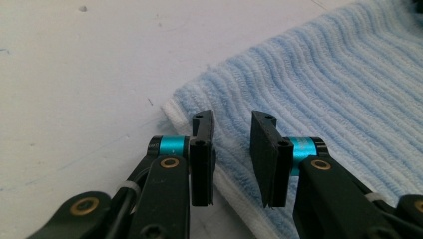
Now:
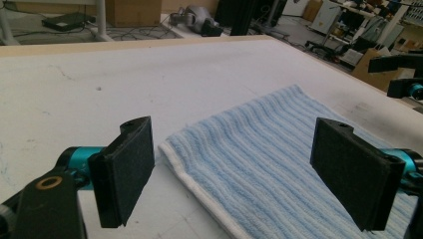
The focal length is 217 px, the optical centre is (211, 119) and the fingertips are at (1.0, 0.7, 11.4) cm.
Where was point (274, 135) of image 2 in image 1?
[355, 79]
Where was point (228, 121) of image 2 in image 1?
[279, 57]
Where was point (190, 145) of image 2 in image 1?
[211, 107]
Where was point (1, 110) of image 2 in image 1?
out of view
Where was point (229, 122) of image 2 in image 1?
[281, 58]
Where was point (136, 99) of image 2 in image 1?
[137, 23]
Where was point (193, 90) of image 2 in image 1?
[223, 6]
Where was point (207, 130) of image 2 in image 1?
[241, 76]
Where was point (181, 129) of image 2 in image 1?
[198, 76]
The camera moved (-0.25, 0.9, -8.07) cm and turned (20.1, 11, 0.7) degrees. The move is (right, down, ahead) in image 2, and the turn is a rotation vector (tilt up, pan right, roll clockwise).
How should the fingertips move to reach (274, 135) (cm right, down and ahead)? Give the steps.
Same point in image 1: (355, 79)
Lens distortion: small
With the camera's turn undone = (355, 79) rotated by (-20.1, -11, -0.7) degrees = (301, 155)
Shift in x = 301 - 274 = 27 px
Pixels from centre = 301 - 211 = 90 px
Depth = (focal length · move right - pixels from centre · move ahead) / shift = (217 · (-0.25) - 90 · (-8.07)) / 27 = (-54.25 - (-726.3)) / 27 = 672.05 / 27 = 24.9 cm
Right of the camera = (x - centre x) · depth / focal length = (274 - 211) · 24.9 / 217 = 7.2 cm
Down from the camera = (y - centre y) · depth / focal length = (135 - 119) · 24.9 / 217 = 1.8 cm
From the fingertips = (right, down, depth) - fingertips = (7.2, 1.8, 24.9) - (1.0, 0.7, 11.4) = (6.2, 1.1, 13.5) cm
Would the fingertips close on that exact spot? no
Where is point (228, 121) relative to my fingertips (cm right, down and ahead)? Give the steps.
Same point in image 1: (279, 57)
Lens distortion: small
With the camera's turn undone = (279, 57) rotated by (-20.1, -11, -0.7) degrees = (233, 135)
Shift in y = 135 - 121 = 14 px
Pixels from centre = 135 - 119 = 16 px
Depth = (focal length · move down - pixels from centre · move ahead) / shift = (217 · 0.9 - 16 · (-8.07)) / 14 = (195.3 - (-129.12)) / 14 = 324.42 / 14 = 23.2 cm
Right of the camera = (x - centre x) · depth / focal length = (228 - 211) · 23.2 / 217 = 1.8 cm
Down from the camera = (y - centre y) · depth / focal length = (121 - 119) · 23.2 / 217 = 0.2 cm
From the fingertips = (right, down, depth) - fingertips = (1.8, 0.2, 23.2) - (1.0, 0.7, 11.4) = (0.8, -0.5, 11.8) cm
Would the fingertips close on that exact spot? no
